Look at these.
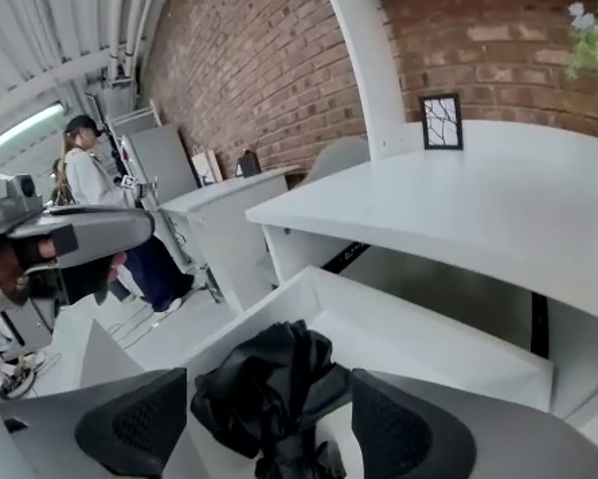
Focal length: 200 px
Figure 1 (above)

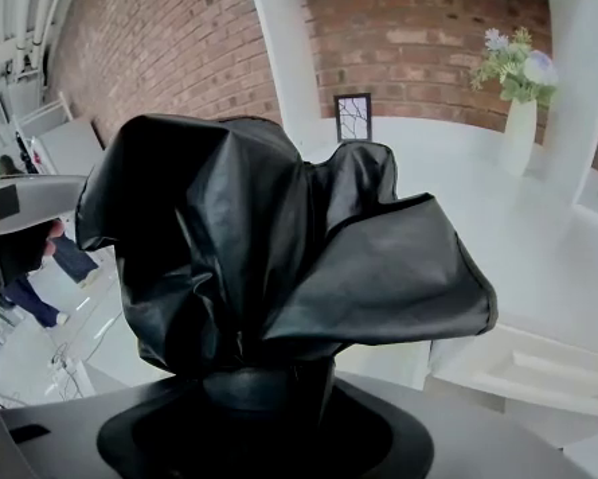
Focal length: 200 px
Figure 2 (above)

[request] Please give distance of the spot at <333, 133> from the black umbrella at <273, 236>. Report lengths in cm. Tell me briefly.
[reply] About 67.9 cm.
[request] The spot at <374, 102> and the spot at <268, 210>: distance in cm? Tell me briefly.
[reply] Approximately 74.1 cm.
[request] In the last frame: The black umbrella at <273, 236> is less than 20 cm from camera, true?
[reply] yes
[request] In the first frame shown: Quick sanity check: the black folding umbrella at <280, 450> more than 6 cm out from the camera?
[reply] yes
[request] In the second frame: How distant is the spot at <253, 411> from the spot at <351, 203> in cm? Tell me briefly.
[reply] About 10.0 cm apart.
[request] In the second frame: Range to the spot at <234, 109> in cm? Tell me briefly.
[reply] Maybe 81.5 cm.
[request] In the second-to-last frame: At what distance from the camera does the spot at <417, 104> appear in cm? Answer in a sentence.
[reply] It's 56.5 cm away.
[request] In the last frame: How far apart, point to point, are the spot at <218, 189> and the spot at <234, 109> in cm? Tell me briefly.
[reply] Somewhere around 96.9 cm.
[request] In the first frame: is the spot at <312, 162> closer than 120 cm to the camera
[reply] yes
